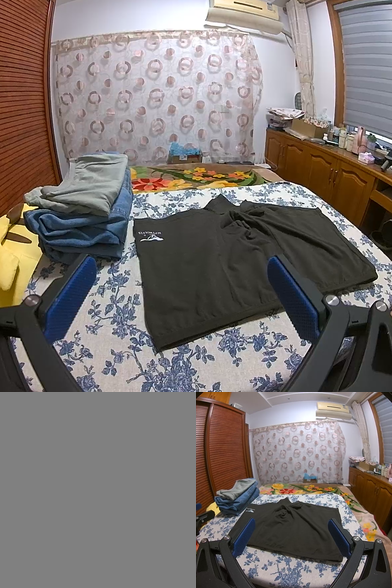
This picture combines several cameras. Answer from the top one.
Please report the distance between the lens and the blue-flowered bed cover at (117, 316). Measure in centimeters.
approx. 21.2 cm
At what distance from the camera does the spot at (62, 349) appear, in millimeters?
approx. 150 mm
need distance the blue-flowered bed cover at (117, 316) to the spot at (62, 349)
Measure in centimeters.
approx. 8.9 cm
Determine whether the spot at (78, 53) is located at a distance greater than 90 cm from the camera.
yes
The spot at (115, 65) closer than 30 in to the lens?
no
